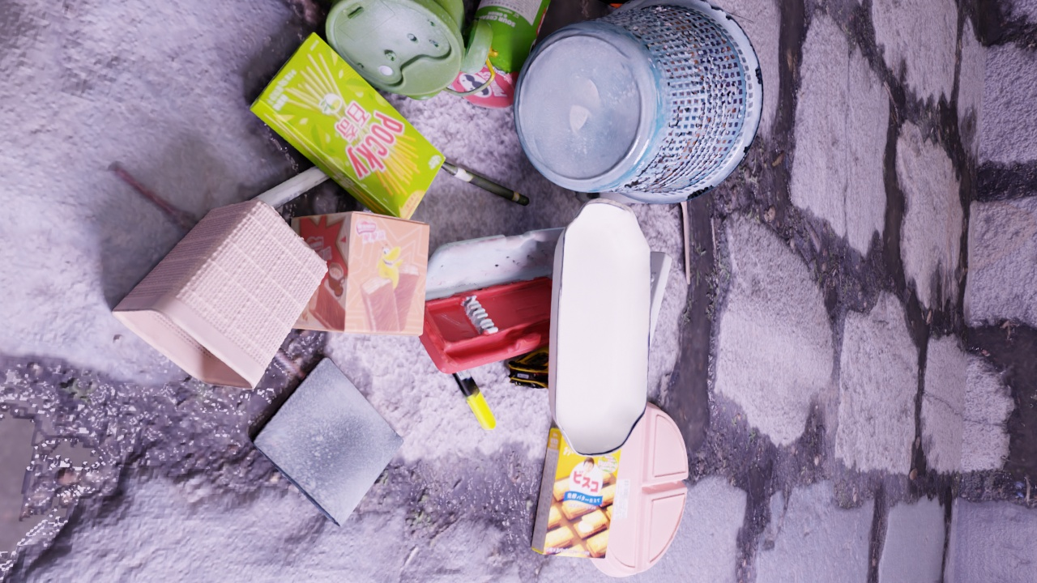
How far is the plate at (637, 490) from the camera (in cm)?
97.4
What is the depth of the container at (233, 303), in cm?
54.3
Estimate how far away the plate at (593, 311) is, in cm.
77.8
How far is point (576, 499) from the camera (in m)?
0.843
